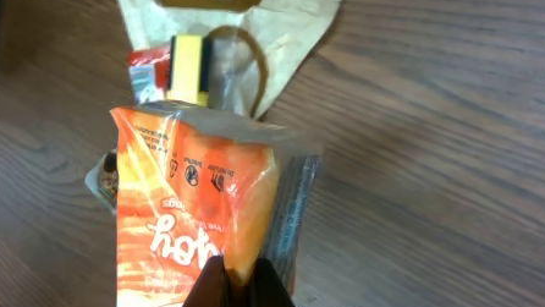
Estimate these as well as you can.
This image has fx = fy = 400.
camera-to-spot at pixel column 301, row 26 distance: 228 millimeters
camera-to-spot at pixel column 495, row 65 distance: 211 millimeters
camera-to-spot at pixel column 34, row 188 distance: 375 millimeters
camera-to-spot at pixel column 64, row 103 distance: 353 millimeters
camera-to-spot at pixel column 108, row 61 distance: 328 millimeters
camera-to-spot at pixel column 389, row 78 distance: 233 millimeters
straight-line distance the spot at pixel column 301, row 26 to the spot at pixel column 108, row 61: 187 millimeters
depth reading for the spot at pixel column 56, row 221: 362 millimeters
